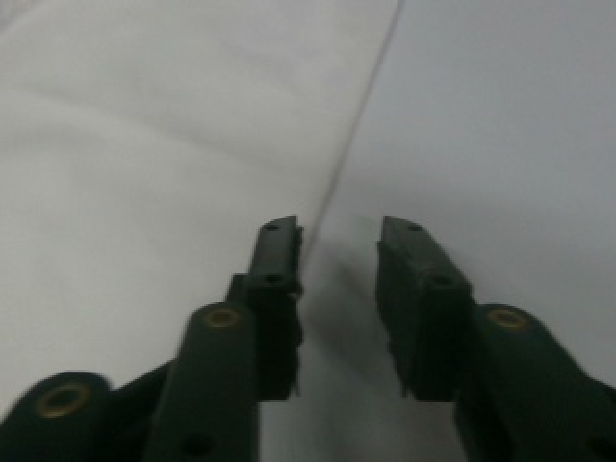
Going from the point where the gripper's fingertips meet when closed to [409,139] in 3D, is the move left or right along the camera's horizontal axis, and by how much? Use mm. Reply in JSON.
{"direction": "right", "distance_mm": 30}

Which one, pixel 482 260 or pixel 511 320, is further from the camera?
pixel 482 260

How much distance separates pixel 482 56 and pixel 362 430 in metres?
0.140

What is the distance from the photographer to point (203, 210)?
0.143 metres

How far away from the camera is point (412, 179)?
143 mm

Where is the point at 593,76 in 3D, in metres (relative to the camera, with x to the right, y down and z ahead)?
(0.104, -0.057, 0.154)

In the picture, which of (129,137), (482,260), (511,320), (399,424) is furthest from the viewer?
(129,137)

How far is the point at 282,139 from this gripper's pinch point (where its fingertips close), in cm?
5.8

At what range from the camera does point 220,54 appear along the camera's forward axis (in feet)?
0.547

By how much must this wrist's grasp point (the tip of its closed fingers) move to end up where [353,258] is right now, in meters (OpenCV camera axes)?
(0.007, 0.001, 0.005)

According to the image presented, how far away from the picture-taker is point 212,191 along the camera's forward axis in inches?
5.71

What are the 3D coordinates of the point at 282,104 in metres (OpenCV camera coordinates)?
(-0.010, -0.047, 0.157)

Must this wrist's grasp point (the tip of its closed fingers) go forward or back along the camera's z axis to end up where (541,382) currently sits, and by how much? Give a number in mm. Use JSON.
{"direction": "back", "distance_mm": 56}

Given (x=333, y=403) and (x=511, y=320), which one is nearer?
(x=511, y=320)

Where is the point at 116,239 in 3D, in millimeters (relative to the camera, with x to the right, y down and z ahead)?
(-65, 3, 140)

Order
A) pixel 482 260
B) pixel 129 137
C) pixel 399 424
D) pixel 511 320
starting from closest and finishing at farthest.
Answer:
1. pixel 511 320
2. pixel 399 424
3. pixel 482 260
4. pixel 129 137

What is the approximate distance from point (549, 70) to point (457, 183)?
6.1 cm

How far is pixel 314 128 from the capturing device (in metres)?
0.153

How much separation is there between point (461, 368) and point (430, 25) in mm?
142

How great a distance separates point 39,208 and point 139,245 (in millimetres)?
41

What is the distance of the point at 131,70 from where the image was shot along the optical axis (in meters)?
0.166

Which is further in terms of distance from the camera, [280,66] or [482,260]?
[280,66]

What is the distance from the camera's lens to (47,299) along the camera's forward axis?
13.3 centimetres

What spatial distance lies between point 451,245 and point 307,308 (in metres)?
0.052

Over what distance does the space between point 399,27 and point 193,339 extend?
0.152 meters

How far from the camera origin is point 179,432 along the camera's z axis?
4.9 centimetres

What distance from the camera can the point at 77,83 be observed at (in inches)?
6.50
